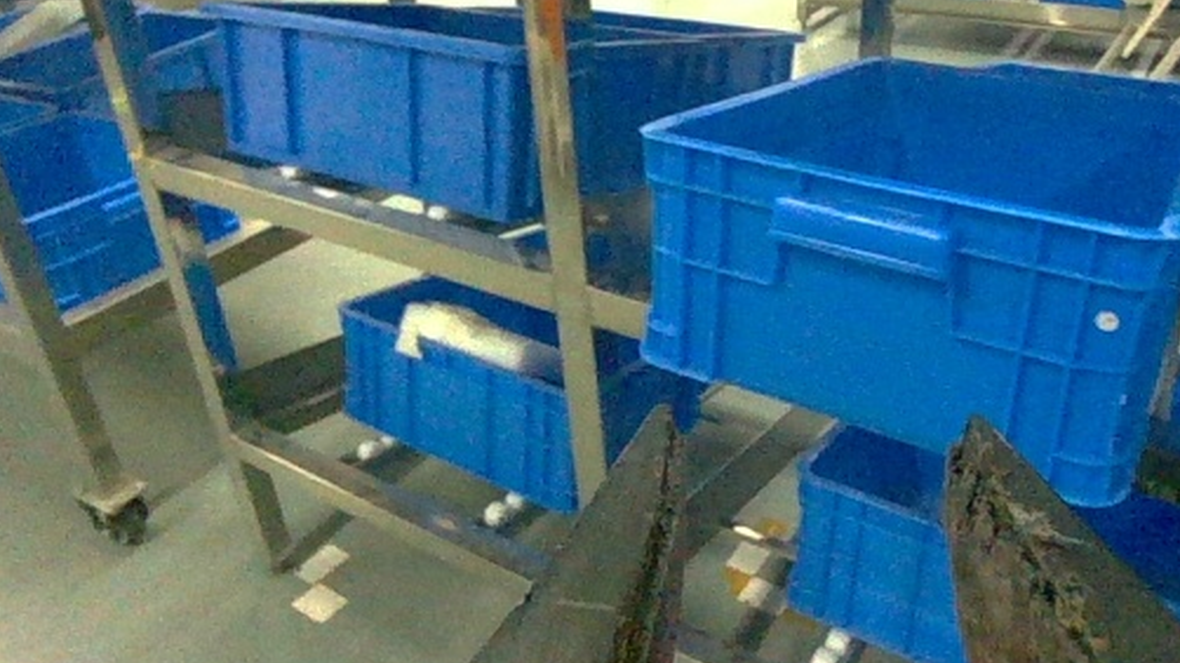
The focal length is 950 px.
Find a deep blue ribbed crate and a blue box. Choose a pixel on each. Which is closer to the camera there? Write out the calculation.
Deep blue ribbed crate: at (396, 99), depth ≈ 95.1 cm
Blue box: at (960, 248), depth ≈ 51.4 cm
Depths: 51.4 < 95.1
Closer to the camera: blue box
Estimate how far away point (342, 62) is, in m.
0.977
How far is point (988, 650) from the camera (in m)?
0.085
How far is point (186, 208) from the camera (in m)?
1.166
